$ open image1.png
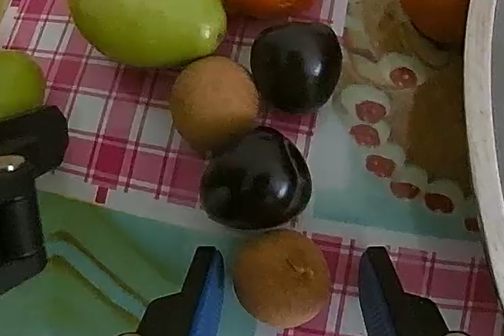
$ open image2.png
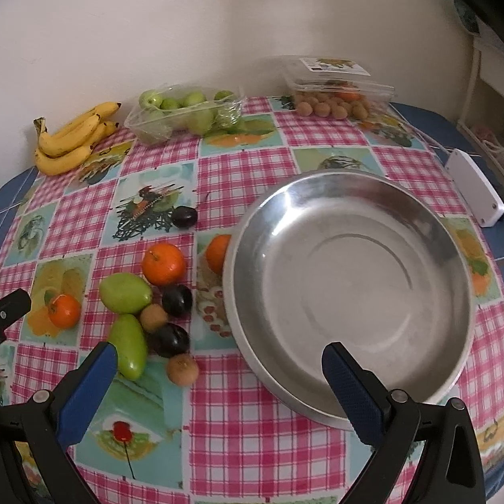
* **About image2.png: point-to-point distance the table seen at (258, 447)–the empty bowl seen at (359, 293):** 16 cm
